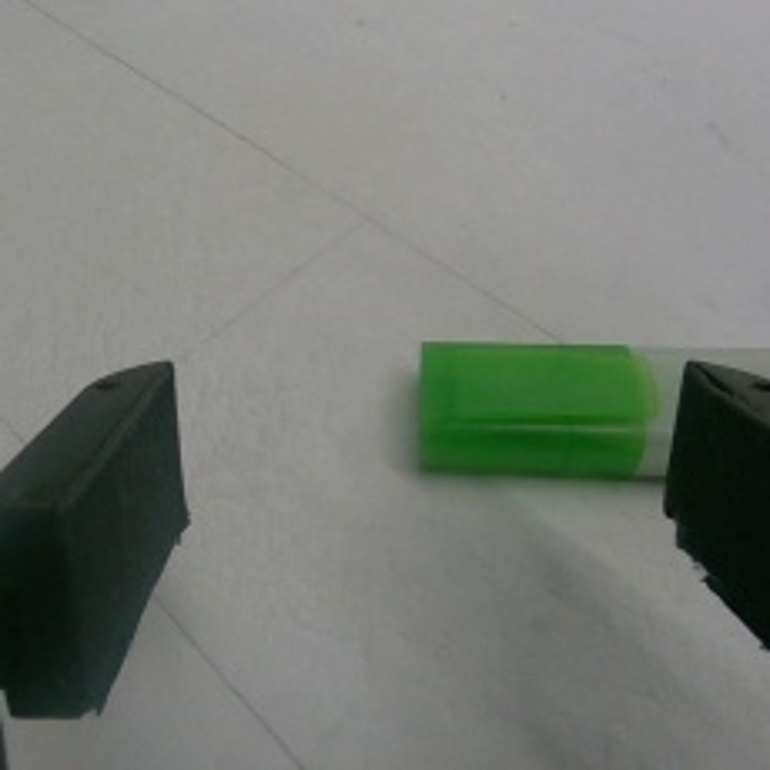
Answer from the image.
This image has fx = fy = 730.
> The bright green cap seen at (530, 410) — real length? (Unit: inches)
1.7 inches
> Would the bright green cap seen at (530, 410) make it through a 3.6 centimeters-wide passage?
yep
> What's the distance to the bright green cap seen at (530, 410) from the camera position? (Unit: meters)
0.133 meters
